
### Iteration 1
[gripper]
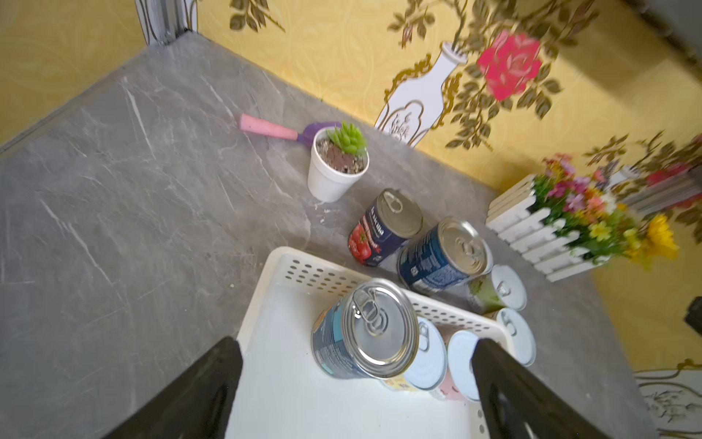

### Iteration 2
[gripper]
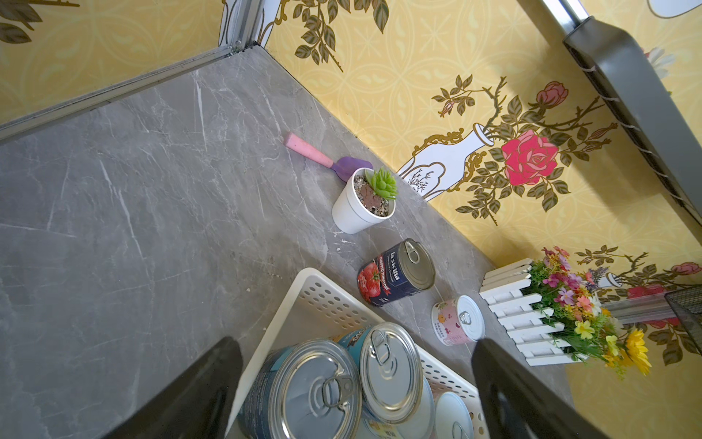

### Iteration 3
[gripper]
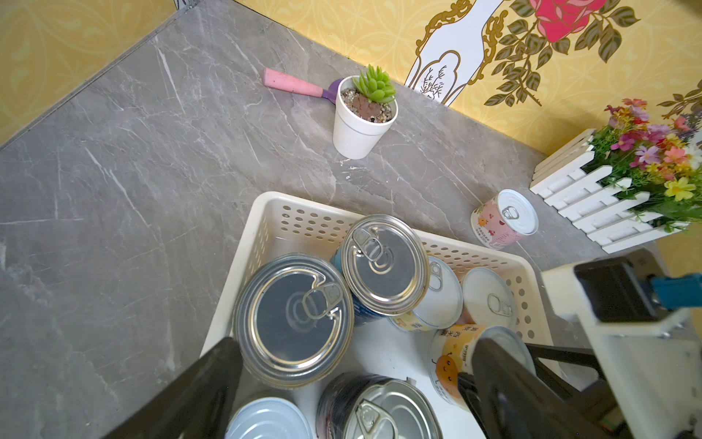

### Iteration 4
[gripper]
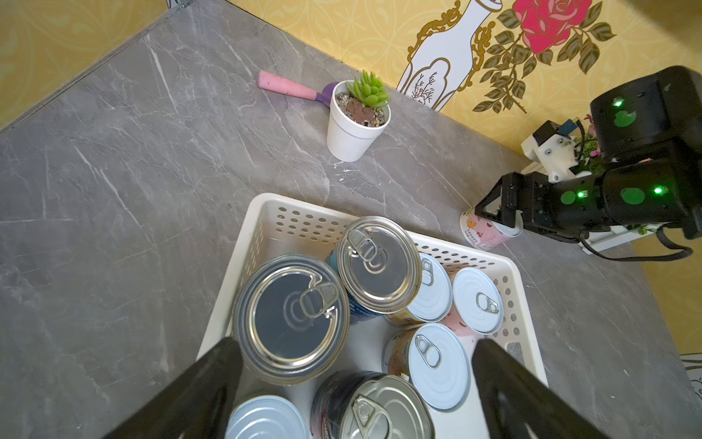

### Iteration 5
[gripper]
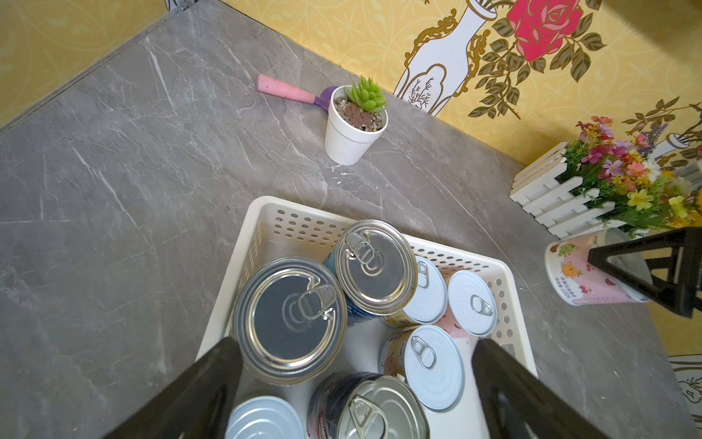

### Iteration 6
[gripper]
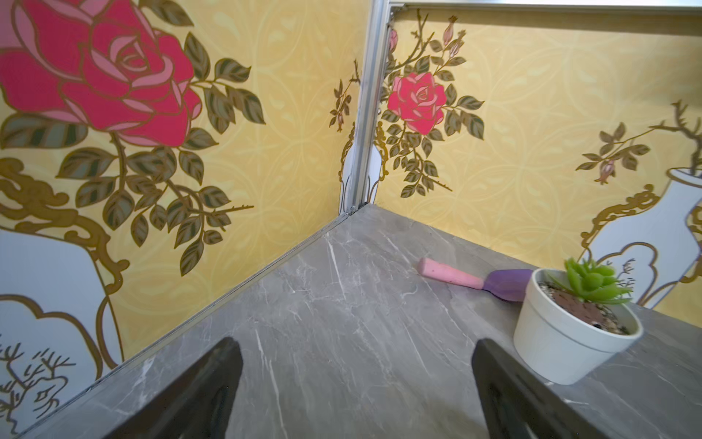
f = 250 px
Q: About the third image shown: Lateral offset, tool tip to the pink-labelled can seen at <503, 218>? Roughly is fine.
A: Right: 228 mm
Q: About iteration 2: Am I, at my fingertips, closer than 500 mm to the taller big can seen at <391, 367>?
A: Yes
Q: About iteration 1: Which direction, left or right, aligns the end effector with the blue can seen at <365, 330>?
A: Right
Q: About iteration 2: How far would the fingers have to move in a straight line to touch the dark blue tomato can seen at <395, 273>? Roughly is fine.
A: 264 mm
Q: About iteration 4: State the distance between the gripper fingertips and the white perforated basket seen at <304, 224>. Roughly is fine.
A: 200 mm
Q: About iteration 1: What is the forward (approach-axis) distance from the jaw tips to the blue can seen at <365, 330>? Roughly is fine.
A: 99 mm
